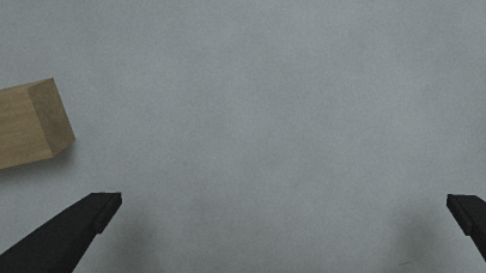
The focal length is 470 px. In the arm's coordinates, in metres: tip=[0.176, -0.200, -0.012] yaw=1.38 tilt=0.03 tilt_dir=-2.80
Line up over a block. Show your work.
Block: at (29, 123)
Spot straight below the gripper: (287, 156)
Offset right in the picture ~ -0.090 m
Offset up in the picture ~ 0.018 m
Picture right, in the arm's axes = (cos(yaw), sin(yaw)) = (cos(1.38), sin(1.38)) = (0.190, 0.982)
Picture up, in the arm's axes = (-sin(yaw), cos(yaw)) = (-0.982, 0.190)
Move = offset right * picture right + offset up * picture up = -0.090 * (0.190, 0.982) + 0.018 * (-0.982, 0.190) = (-0.035, -0.085) m
Goal = tip + move = (0.176, -0.200) + (-0.035, -0.085) = (0.141, -0.285) m
Length of the move = sqrt((-0.035)**2 + (-0.085)**2) = 0.092 m
Lined up before moving (within 0.02 m)? 0.092 >= 0.02, so no
